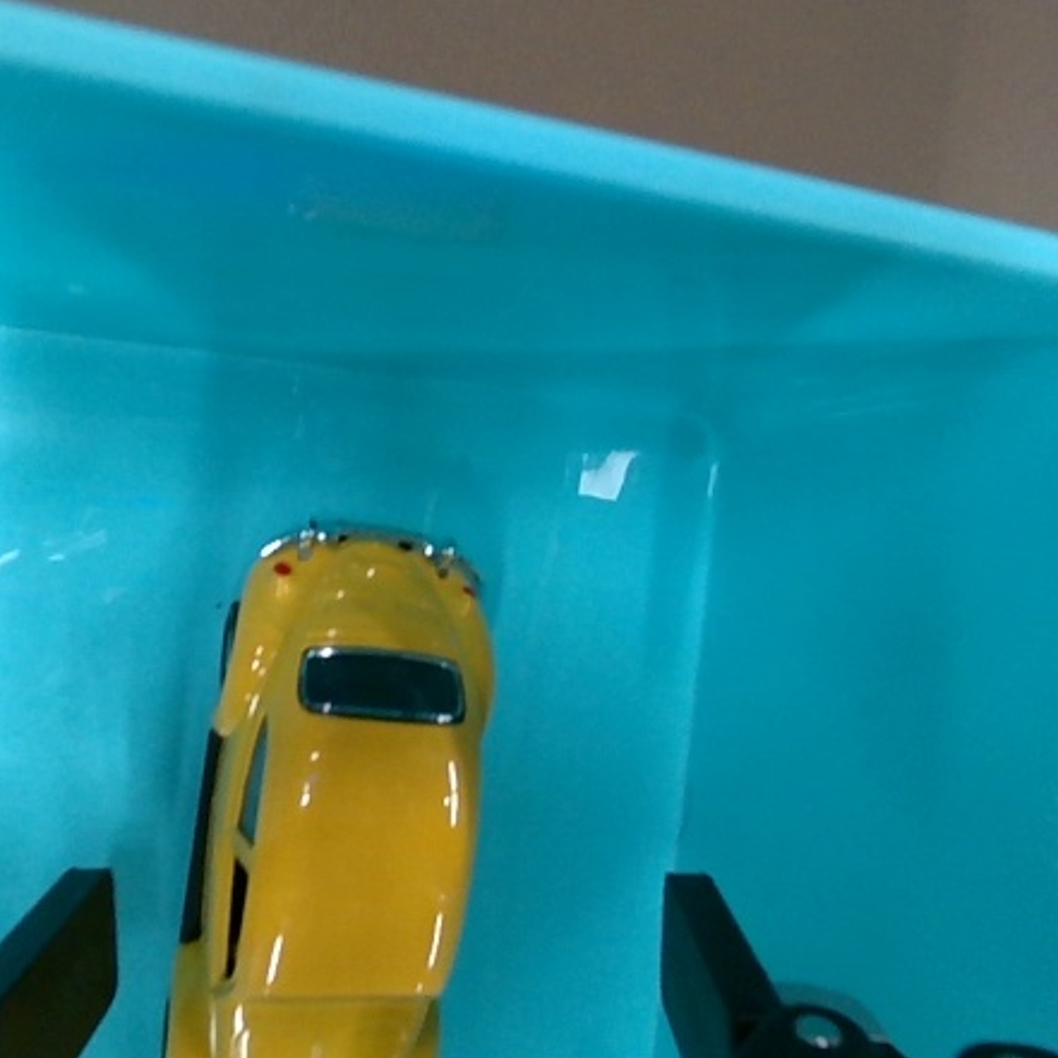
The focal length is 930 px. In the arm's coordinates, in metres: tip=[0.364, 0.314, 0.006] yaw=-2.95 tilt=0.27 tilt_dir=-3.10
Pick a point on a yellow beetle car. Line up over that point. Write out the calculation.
Yellow beetle car: at (334, 843)
Spot straight below the gripper: (393, 892)
Gap right in the image ≈ -0.013 m
Gap up in the image ≈ 0.021 m
Image right, in the arm's axes = (cos(yaw), sin(yaw)) = (cos(-2.95), sin(-2.95)) = (-0.982, -0.190)
Image up, in the arm's axes = (-sin(yaw), cos(yaw)) = (0.190, -0.982)
Move = gap right * image right + gap up * image up = -0.013 * (-0.982, -0.190) + 0.021 * (0.190, -0.982) = (0.017, -0.018) m
Goal = tip + move = (0.364, 0.314) + (0.017, -0.018) = (0.381, 0.296) m
Distance to move = sqrt(0.017^2 + (-0.018)^2) = 0.025 m
Lined up to begin with (within 0.02 m)? 0.025 >= 0.02, so no
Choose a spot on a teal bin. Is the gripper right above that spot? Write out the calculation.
Teal bin: at (819, 476)
Spot straight below the gripper: (393, 892)
Gap right in the image ≈ 0.075 m
Gap up in the image ≈ 0.071 m
Image right, in the arm's axes = (cos(yaw), sin(yaw)) = (cos(-2.95), sin(-2.95)) = (-0.982, -0.190)
Image up, in the arm's axes = (-sin(yaw), cos(yaw)) = (0.190, -0.982)
Move = gap right * image right + gap up * image up = 0.075 * (-0.982, -0.190) + 0.071 * (0.190, -0.982) = (-0.060, -0.084) m
Goal = tip + move = (0.364, 0.314) + (-0.060, -0.084) = (0.304, 0.230) m
Distance to move = sqrt((-0.060)^2 + (-0.084)^2) = 0.103 m
Lined up (within 0.02 m)? 0.103 >= 0.02, so no
